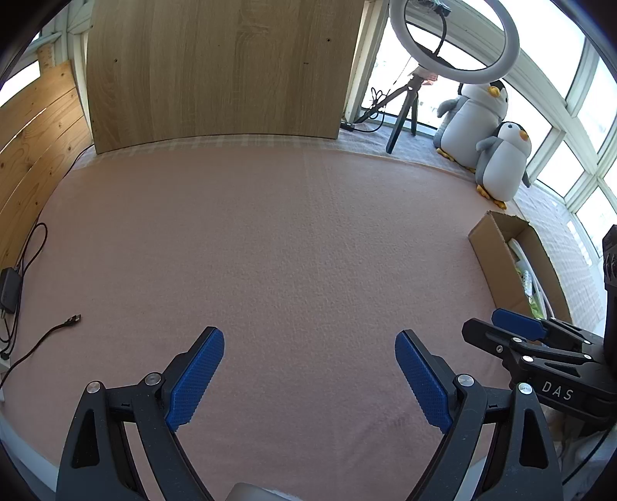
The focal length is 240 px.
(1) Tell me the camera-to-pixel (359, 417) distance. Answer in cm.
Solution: 18.2cm
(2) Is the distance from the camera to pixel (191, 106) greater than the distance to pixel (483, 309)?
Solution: yes
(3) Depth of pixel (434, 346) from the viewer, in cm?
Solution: 23.1cm
